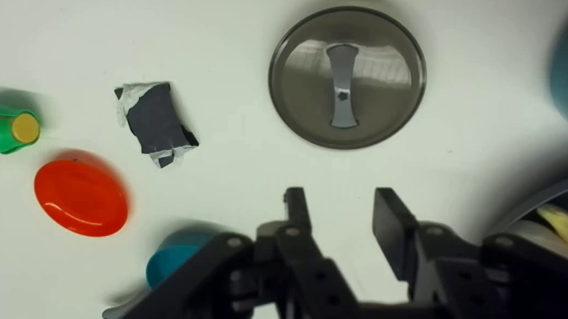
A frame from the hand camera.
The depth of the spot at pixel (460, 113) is 30.1 centimetres.
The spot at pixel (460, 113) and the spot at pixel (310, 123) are 11.0 centimetres apart.
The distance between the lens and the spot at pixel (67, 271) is 46.5 centimetres.
